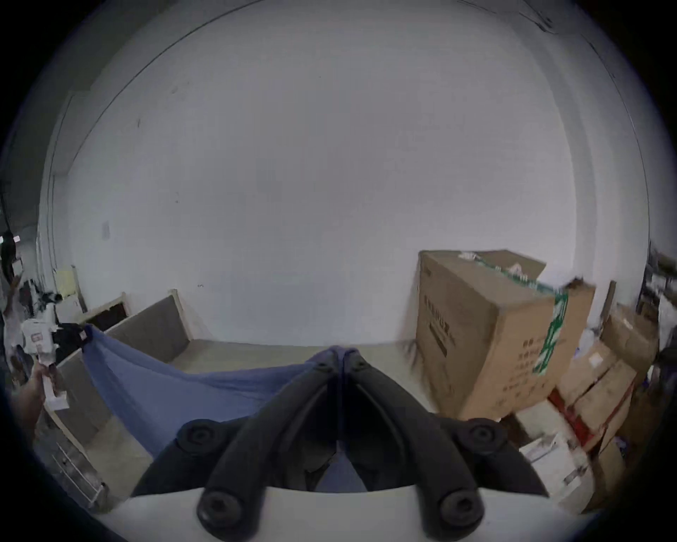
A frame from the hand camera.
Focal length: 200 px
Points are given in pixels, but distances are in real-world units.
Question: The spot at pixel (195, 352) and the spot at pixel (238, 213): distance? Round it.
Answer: The straight-line distance between the spot at pixel (195, 352) and the spot at pixel (238, 213) is 92 cm.

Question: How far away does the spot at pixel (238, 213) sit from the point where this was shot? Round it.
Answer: In this image, the depth of the spot at pixel (238, 213) is roughly 93 cm.

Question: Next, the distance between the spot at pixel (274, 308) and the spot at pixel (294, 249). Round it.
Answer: The direct distance between the spot at pixel (274, 308) and the spot at pixel (294, 249) works out to 35 cm.

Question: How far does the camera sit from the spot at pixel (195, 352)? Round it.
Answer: The spot at pixel (195, 352) has a depth from the camera of 100 cm.

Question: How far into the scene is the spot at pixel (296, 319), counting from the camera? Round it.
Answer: Seen from the camera, the spot at pixel (296, 319) lies at a depth of 106 cm.

